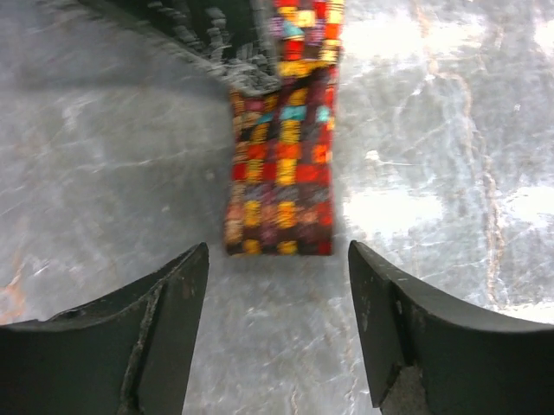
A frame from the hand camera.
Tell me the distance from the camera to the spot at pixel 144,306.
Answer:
Roughly 8 centimetres.
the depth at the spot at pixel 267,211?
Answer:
Roughly 12 centimetres.
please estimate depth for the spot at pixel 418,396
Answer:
Roughly 8 centimetres.
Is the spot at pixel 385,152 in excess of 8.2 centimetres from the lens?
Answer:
Yes.
